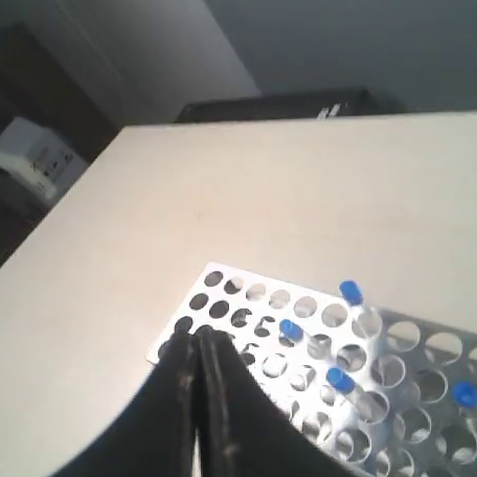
[request] Is the blue cap at (337, 377) positioned less than 15 cm from the arm's fingertips?
[reply] No
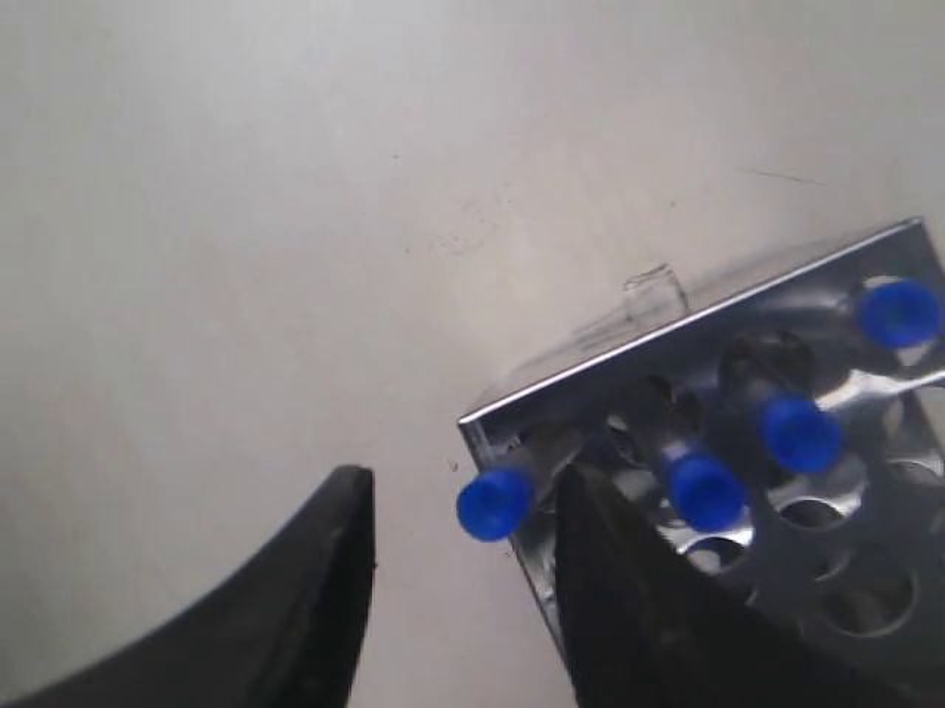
[request] Is the blue cap at (901, 313) positioned less than 10 cm from the arm's fingertips?
[reply] Yes
